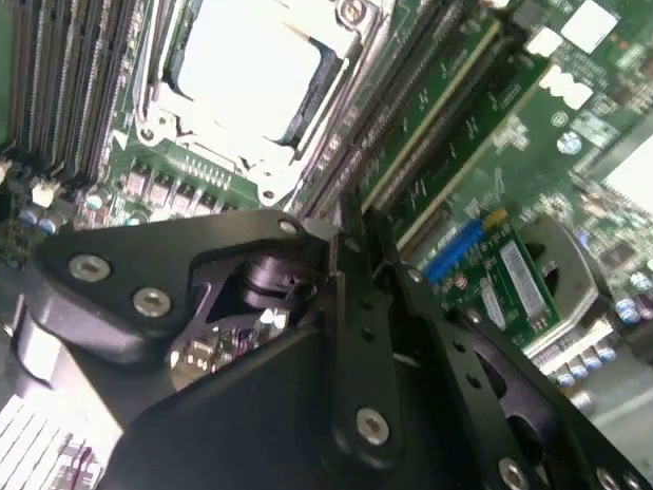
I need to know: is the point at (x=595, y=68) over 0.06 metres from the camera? yes
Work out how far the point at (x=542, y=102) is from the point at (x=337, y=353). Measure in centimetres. about 13.2 centimetres
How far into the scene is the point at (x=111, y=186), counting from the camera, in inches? about 7.5 inches
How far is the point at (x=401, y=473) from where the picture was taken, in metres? about 0.066 metres
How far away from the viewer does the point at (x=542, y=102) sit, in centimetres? about 15.4 centimetres
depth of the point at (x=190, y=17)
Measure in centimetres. about 14.0 centimetres
